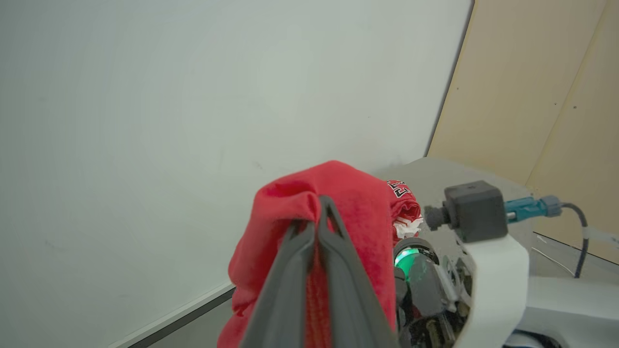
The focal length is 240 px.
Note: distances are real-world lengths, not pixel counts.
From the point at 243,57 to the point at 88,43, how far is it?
267 mm

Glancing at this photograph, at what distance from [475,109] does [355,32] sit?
3.379ft

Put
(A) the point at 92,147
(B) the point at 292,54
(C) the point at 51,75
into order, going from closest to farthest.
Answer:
(C) the point at 51,75 < (A) the point at 92,147 < (B) the point at 292,54

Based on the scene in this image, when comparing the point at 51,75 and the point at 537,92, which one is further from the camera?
the point at 537,92

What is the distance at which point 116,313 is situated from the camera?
0.492 meters

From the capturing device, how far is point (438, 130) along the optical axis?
1497 millimetres

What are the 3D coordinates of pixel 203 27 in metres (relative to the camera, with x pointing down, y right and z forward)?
(-0.296, -0.199, 0.431)

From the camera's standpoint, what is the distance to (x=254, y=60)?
1.731ft

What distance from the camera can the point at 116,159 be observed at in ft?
1.327

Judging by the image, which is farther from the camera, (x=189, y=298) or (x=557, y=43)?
(x=557, y=43)

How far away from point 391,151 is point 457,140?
55.1cm

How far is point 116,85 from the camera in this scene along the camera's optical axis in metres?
0.370

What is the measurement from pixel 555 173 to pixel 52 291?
1.962 meters

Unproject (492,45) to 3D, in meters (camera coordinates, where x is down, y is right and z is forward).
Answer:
(-0.751, 0.981, 1.217)

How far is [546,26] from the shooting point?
1.066 metres

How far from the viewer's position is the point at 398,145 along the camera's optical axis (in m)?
1.265

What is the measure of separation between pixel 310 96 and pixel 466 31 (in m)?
1.278

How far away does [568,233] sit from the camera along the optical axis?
1.109 metres

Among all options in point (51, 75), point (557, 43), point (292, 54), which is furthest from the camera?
point (557, 43)

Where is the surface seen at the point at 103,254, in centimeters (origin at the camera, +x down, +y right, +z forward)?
(13.5, -39.8, 43.8)

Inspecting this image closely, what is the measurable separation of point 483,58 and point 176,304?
177.8 cm

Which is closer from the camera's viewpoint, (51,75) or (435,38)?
(51,75)

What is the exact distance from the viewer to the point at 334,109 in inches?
31.14
